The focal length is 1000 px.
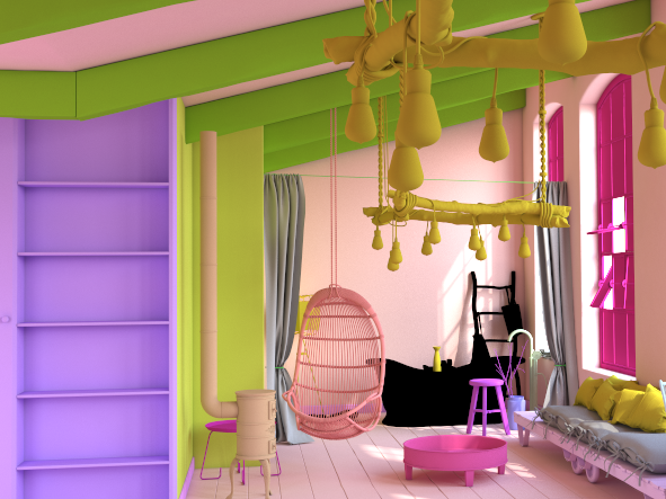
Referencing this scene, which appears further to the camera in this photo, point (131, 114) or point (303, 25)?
point (131, 114)

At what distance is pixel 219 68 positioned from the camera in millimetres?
6170

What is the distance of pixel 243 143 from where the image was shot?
361 inches

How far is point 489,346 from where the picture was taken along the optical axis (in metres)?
12.6

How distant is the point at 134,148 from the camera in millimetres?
7143

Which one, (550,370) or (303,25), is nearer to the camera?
(303,25)

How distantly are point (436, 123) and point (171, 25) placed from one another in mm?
3714

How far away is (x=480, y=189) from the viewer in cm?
1264

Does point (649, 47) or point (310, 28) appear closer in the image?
point (649, 47)

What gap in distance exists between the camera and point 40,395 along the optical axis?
6.82 metres

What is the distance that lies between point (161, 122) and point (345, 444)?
4350mm

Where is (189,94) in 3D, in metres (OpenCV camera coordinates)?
(-0.87, -0.96, 6.25)

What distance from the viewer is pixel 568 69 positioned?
10.3 ft

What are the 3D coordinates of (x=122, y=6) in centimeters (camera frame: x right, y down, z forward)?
(-84, -98, 413)

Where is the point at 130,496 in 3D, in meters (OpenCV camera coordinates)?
(-1.39, 1.70, 7.08)

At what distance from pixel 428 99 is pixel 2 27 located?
96.9 inches

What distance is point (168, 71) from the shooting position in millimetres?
6146

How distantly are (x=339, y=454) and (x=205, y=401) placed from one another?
2338 millimetres

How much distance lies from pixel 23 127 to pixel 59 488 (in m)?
2.47

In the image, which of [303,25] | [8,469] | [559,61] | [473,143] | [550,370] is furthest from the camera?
[473,143]

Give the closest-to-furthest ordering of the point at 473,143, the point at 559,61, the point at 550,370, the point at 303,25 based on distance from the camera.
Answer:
the point at 559,61 → the point at 303,25 → the point at 550,370 → the point at 473,143

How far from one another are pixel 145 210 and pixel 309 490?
2612 mm

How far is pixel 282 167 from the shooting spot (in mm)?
12303
